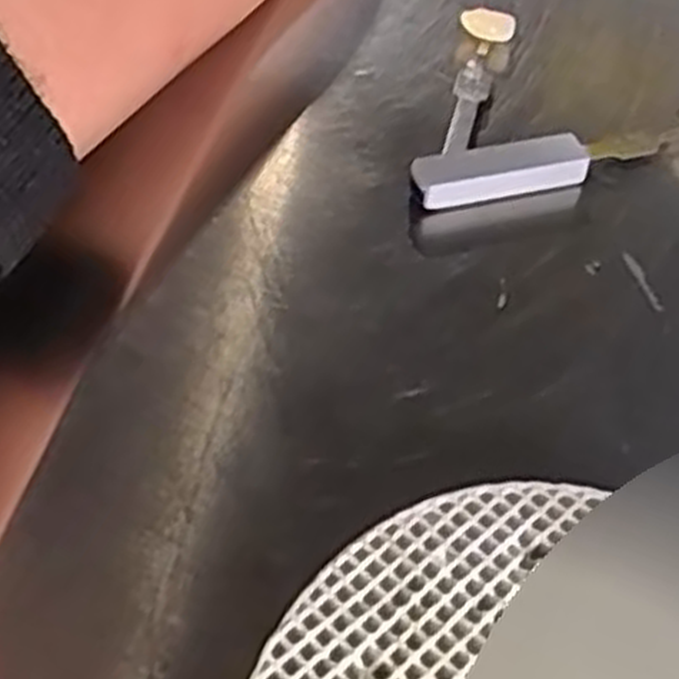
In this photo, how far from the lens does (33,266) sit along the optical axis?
0.19 meters

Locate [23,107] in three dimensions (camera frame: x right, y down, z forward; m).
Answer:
(-0.047, -0.035, 0.155)

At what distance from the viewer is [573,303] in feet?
0.58

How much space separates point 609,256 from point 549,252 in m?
0.01

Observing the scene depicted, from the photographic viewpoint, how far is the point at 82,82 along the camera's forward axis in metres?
0.17

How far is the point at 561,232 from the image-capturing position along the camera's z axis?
18.4cm

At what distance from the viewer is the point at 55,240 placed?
0.626 feet

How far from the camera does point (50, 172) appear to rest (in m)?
0.16

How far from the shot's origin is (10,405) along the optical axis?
181 millimetres

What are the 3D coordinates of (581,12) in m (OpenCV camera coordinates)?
(0.061, -0.082, 0.246)

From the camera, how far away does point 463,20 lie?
211 mm

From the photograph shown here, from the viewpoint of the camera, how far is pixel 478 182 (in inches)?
7.21

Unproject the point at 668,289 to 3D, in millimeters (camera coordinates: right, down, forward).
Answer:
(57, -9, 176)
